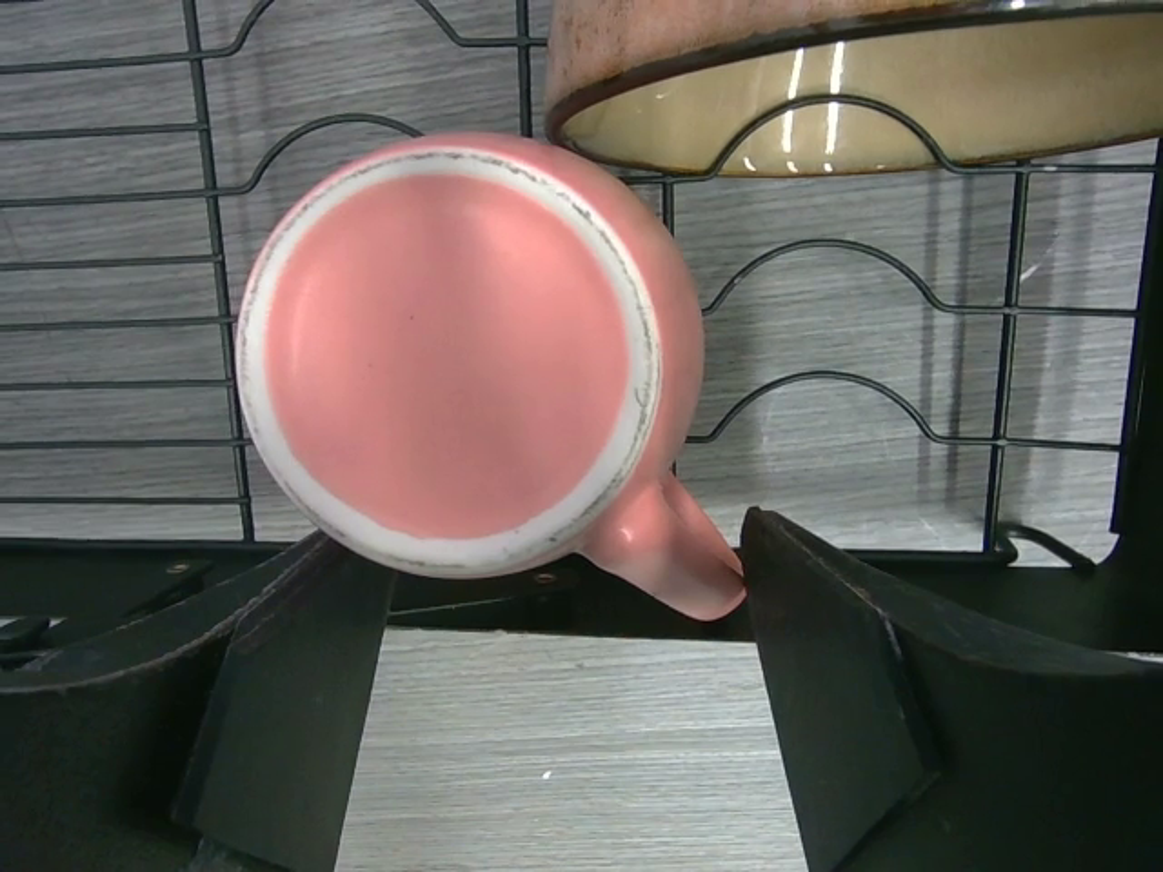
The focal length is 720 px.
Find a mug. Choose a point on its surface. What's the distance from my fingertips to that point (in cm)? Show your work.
Where the fingertips would meet: at (567, 527), depth ≈ 14.9 cm
Mug: at (446, 346), depth ≈ 9.1 cm
Ahead = object depth - fingertip depth = 9.1 - 14.9 = -5.8 cm
Right of the fingertips ≈ -1.4 cm
Down from the fingertips ≈ -3.0 cm
Total distance = √(ahead² + right² + down²) = √((-5.8)² + (-1.4)² + (-3.0)²) = 6.7 cm
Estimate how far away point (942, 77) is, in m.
0.162
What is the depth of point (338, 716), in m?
0.114
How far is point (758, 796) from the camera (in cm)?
24.2
